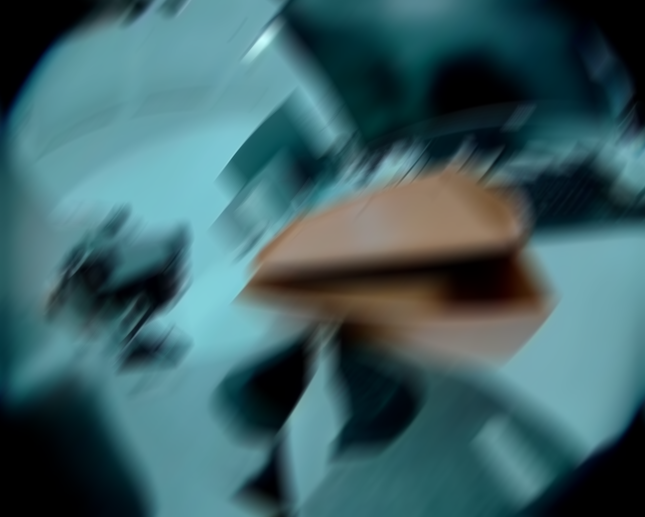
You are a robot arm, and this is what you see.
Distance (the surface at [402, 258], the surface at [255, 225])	85 cm
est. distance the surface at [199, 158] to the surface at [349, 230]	230 cm
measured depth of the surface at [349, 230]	13 cm
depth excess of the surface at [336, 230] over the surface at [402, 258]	7 cm
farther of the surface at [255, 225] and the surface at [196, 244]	the surface at [196, 244]
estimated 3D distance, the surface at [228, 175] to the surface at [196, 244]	109 cm
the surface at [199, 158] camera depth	136 cm
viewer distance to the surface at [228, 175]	79 cm
